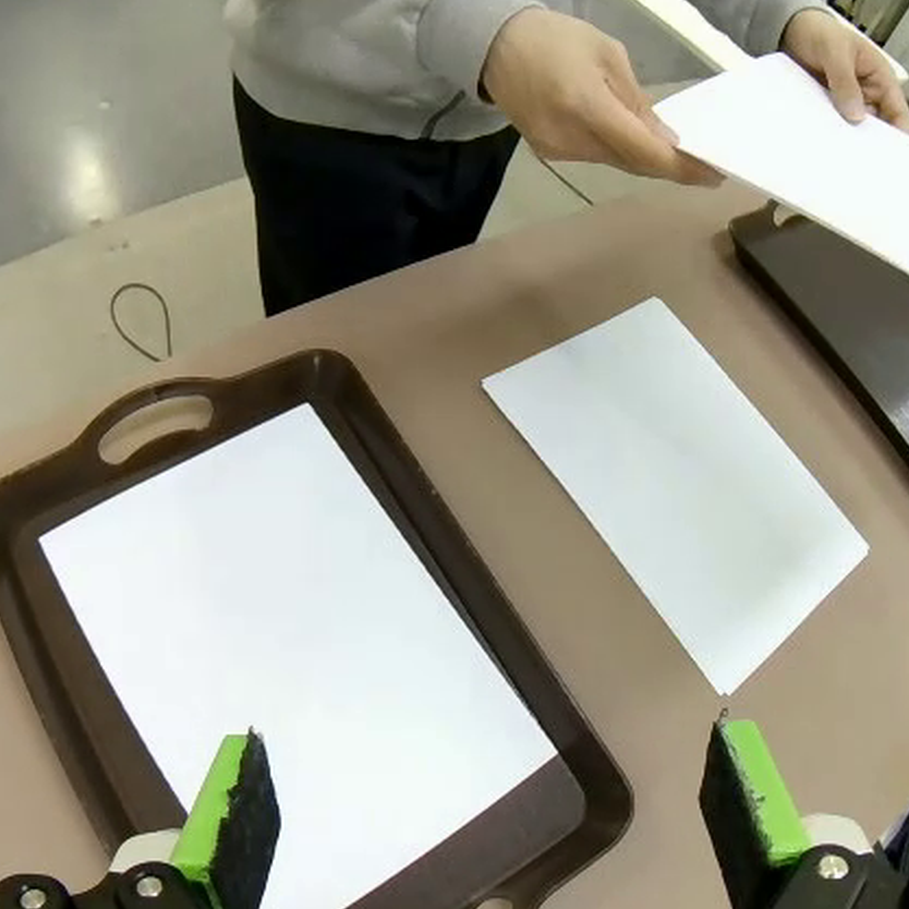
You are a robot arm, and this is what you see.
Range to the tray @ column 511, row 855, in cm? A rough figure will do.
45 cm
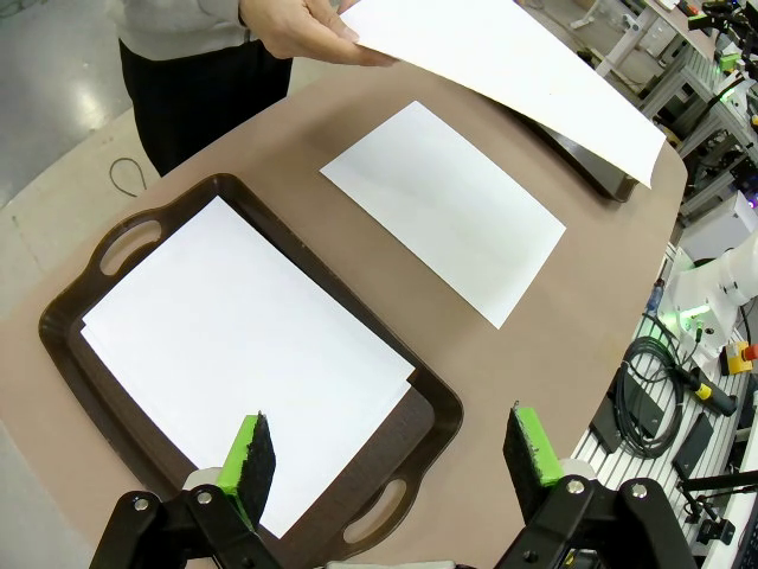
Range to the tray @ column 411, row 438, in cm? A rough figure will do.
43 cm
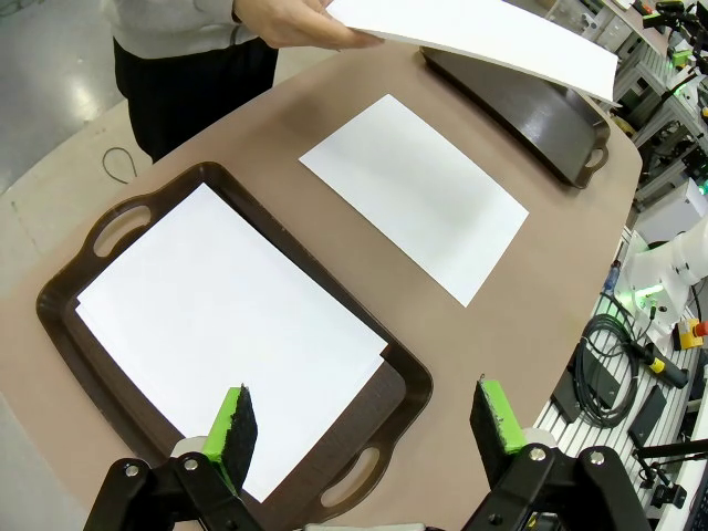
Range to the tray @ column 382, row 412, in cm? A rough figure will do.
43 cm
